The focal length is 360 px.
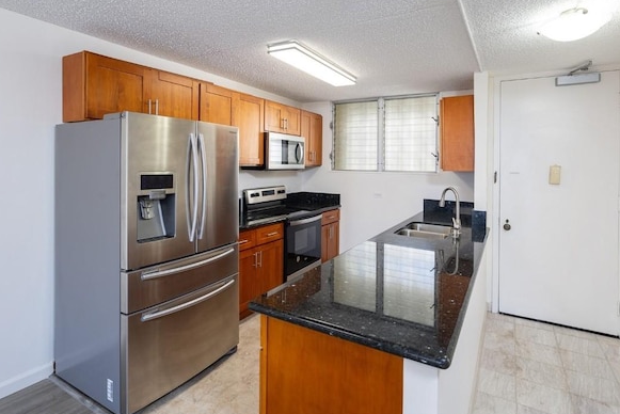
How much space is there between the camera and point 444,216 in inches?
150

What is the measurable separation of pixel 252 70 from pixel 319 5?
1.49m

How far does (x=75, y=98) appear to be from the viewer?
2319mm

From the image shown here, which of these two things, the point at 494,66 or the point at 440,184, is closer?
the point at 494,66

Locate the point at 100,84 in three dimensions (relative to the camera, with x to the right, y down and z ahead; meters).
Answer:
(-1.31, -0.76, 2.31)

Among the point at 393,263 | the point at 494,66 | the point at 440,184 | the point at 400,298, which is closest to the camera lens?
the point at 400,298

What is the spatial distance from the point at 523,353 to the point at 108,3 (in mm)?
3630

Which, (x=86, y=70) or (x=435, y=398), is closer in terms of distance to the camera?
(x=435, y=398)

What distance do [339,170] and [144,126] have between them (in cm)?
310

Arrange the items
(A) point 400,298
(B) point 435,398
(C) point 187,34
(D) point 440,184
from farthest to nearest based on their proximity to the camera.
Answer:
(D) point 440,184
(C) point 187,34
(A) point 400,298
(B) point 435,398

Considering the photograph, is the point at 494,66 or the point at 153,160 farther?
the point at 494,66

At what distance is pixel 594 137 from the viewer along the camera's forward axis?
3.02 m

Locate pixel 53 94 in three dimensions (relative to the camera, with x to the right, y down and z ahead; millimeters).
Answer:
(-1653, -726, 2389)

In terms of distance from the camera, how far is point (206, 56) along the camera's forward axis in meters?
2.95

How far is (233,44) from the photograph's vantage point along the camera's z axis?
2.65m

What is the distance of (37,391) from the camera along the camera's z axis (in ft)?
7.51

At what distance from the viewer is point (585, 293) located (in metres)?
3.13

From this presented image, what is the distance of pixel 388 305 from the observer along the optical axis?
1342 millimetres

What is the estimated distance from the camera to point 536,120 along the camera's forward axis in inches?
127

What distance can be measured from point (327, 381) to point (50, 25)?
269 centimetres

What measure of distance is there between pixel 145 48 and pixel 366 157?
277 centimetres

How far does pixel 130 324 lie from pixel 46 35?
1892 mm

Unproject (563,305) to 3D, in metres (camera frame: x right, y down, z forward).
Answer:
(2.28, 0.89, 3.22)
